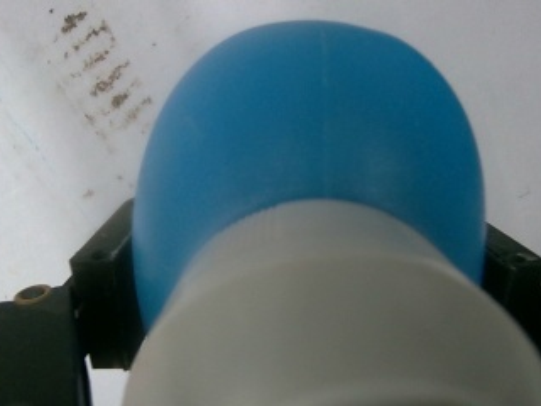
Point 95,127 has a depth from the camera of two hundred four millimetres.
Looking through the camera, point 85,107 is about two hundred millimetres away.
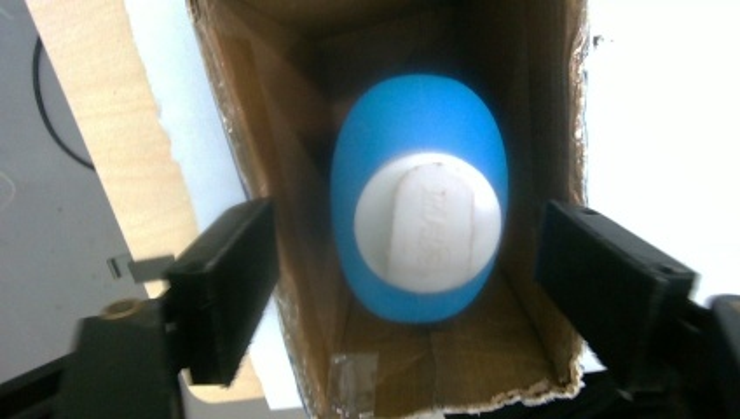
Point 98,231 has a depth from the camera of one thousand fifty-seven millimetres.
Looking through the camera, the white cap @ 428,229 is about eighty millimetres away.
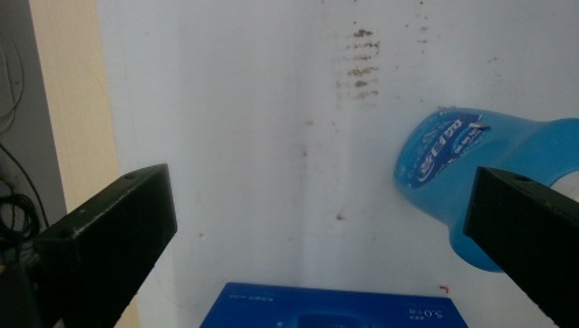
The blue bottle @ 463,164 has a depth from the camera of one hundred seventy-one millimetres.
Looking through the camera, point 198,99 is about three hundred three millimetres away.
